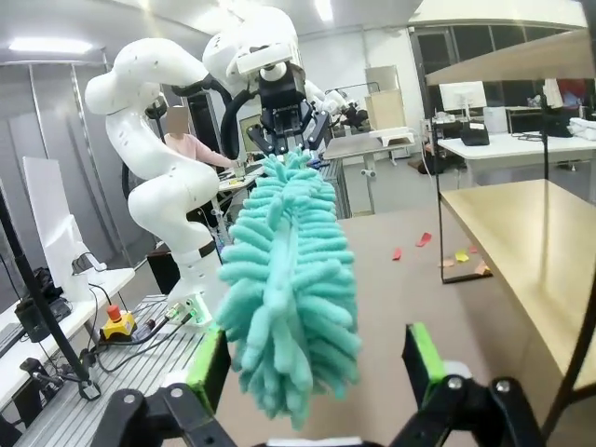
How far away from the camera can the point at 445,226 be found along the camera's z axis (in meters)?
0.75

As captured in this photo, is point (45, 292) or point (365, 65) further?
point (365, 65)

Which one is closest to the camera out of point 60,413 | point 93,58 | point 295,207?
point 295,207

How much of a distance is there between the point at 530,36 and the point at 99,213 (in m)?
7.69

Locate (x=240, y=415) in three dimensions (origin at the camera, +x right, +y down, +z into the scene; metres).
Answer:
(-0.073, 0.229, 0.373)

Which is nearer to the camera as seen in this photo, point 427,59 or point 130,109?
point 130,109

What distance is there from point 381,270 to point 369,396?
0.31 metres

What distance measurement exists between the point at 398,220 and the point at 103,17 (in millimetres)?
3270

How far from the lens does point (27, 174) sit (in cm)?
64.1

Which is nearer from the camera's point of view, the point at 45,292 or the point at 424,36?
the point at 45,292

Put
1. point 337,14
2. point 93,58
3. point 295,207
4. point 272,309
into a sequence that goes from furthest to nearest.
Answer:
point 337,14 > point 93,58 > point 295,207 > point 272,309

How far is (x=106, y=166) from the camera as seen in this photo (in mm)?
3477

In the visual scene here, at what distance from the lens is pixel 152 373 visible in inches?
26.85

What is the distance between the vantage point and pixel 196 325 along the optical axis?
81.9 centimetres

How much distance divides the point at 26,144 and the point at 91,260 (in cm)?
244.1

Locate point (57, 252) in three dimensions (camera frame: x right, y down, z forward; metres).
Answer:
(-0.665, 0.054, 0.752)

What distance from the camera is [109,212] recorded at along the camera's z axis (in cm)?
355.5

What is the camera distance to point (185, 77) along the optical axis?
65.4 centimetres

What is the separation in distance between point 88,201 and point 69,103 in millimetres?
1117

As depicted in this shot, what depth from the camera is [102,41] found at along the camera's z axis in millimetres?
2684

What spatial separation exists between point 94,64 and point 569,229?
4198 millimetres

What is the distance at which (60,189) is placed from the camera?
1.07m

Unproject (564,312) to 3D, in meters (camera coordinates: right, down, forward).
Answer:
(0.194, 0.058, 0.185)
